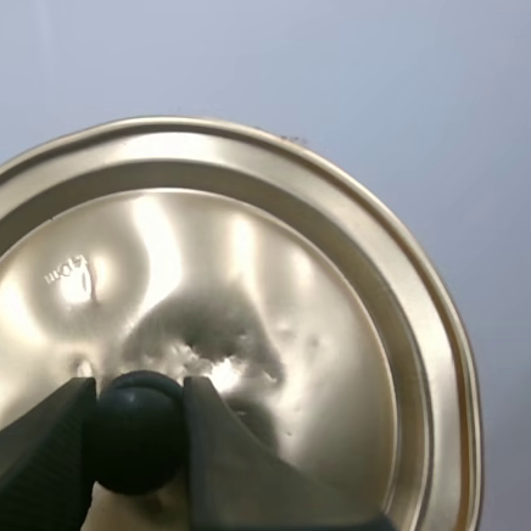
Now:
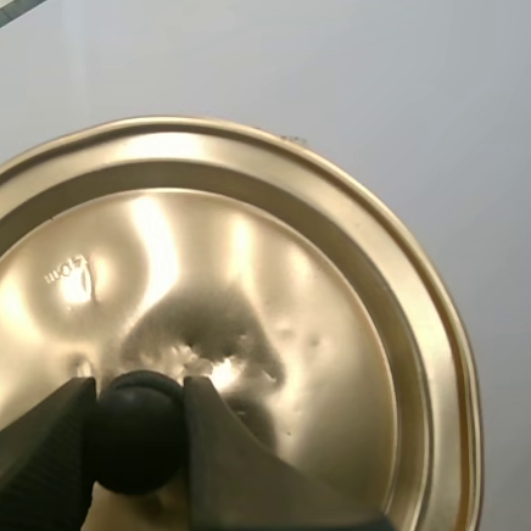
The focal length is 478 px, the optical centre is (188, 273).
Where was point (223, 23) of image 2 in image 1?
[210, 8]
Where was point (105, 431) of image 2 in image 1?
moved
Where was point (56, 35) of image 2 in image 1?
[38, 20]
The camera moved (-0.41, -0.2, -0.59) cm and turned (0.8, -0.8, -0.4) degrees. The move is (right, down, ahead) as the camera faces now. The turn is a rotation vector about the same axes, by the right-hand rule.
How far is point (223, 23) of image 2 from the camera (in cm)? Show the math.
In image 1: (210, 8)
Lens distortion: small
With the camera's turn undone = (210, 8) rotated by (-0.8, 0.8, 0.4) degrees = (218, 17)
Parallax in y = 17 − 23 = -6 px, too small to triangulate
Estimated depth ≈ 33.3 cm
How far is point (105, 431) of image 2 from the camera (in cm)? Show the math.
In image 1: it moved, so can't triangulate
Estimated depth ≈ 11.5 cm
